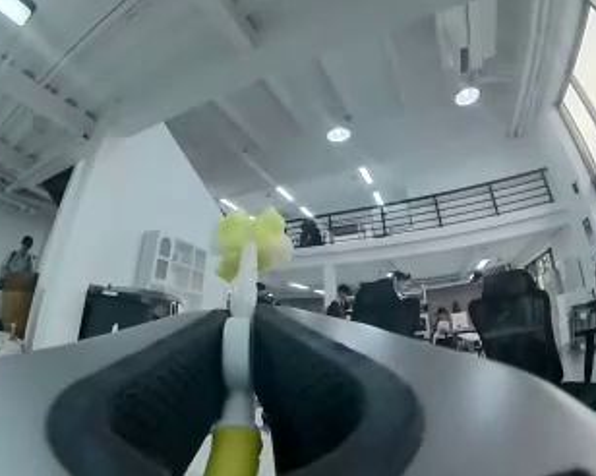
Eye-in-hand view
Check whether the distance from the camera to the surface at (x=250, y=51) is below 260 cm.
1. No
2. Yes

2. Yes

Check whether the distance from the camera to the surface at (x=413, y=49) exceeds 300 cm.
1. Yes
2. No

1. Yes

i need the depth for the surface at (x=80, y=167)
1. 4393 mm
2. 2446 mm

2. 2446 mm

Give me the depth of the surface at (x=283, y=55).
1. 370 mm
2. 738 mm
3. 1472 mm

3. 1472 mm

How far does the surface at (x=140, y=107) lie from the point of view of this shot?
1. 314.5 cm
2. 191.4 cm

2. 191.4 cm

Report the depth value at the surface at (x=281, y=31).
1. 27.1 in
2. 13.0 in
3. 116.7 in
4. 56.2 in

4. 56.2 in

